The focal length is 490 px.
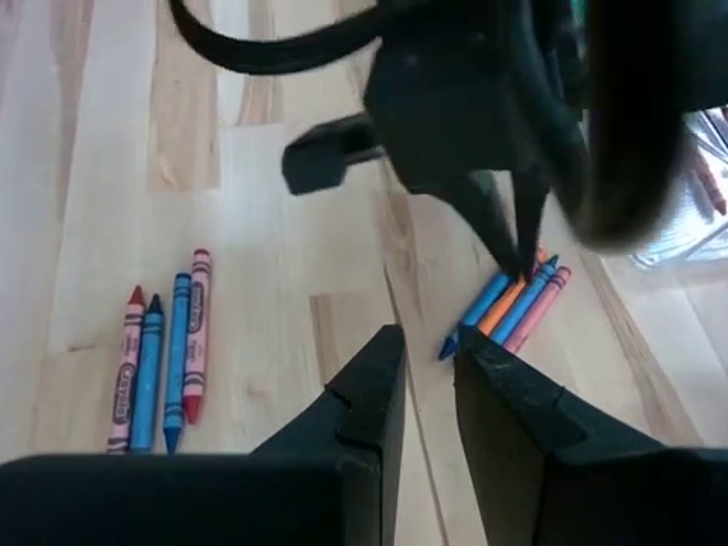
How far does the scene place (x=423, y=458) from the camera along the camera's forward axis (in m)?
0.234

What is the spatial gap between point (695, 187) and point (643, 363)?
143 mm

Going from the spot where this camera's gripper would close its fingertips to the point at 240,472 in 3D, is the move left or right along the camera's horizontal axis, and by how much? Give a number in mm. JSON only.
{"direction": "left", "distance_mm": 25}

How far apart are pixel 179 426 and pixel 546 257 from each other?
0.218 metres

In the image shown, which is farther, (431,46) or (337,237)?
(337,237)

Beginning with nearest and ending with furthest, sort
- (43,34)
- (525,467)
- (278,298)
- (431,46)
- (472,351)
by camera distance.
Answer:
1. (525,467)
2. (472,351)
3. (431,46)
4. (278,298)
5. (43,34)

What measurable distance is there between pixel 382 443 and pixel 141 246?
257 mm

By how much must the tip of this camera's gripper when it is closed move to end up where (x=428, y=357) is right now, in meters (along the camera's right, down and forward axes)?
(0.017, 0.026, 0.150)

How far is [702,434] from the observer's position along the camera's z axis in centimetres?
24.4

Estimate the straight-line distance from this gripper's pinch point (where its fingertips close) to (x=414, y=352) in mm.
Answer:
153

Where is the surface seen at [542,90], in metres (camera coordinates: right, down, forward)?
(0.046, -0.047, 0.125)

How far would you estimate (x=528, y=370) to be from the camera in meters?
0.082

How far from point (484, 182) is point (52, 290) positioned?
228 millimetres

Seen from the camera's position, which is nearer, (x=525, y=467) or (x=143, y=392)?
(x=525, y=467)

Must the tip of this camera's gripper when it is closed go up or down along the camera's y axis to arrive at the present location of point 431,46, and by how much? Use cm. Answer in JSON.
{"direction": "up", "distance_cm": 8.5}

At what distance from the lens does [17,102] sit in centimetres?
32.9

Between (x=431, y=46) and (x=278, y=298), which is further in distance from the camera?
(x=278, y=298)

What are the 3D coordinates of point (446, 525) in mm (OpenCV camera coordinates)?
(37, 114, 221)

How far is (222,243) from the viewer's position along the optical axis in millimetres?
286

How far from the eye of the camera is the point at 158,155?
31.4 centimetres

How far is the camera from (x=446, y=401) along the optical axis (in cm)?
24.7

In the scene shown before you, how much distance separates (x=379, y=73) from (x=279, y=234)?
0.156 metres

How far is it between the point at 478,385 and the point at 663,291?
0.830 ft

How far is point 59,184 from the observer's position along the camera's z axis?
0.984 feet

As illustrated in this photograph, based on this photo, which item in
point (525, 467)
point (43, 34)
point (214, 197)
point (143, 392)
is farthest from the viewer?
point (43, 34)

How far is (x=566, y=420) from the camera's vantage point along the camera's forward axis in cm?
6.5

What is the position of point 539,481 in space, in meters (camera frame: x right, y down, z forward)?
(0.023, 0.027, 0.063)
